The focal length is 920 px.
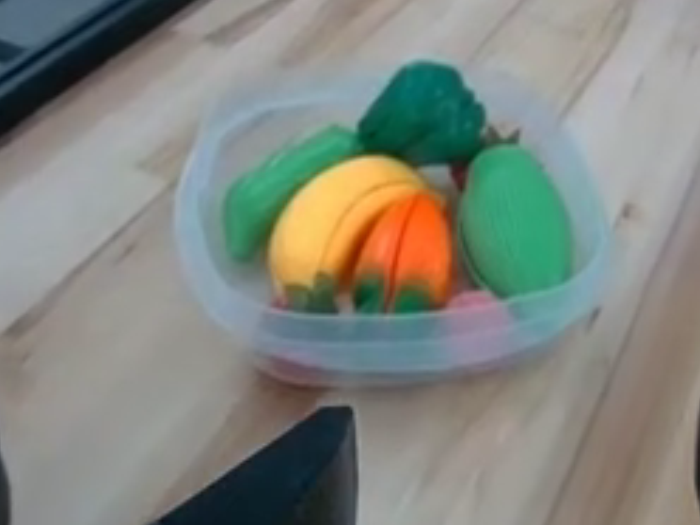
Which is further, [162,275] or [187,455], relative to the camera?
[162,275]

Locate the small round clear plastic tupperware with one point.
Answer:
(235, 289)

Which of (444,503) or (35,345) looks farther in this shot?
(35,345)

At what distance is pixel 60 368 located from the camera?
1.234 ft

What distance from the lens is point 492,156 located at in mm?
401

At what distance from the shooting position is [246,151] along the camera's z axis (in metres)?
0.43

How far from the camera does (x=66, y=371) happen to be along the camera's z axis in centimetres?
37.5

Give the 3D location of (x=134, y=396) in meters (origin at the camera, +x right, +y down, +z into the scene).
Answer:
(-0.083, 0.052, 0.365)

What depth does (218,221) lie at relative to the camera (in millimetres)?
403

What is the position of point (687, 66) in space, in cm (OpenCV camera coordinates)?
(20.8, -12.1, 54.8)

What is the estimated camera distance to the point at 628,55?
555mm

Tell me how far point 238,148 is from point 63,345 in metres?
0.12

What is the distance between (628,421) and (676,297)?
79 millimetres

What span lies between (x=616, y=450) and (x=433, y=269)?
0.10m

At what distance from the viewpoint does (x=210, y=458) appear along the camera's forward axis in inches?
13.55

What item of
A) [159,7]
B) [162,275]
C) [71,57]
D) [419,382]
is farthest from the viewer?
[159,7]

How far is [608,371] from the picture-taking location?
0.37 m

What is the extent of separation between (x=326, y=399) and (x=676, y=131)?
0.27 m
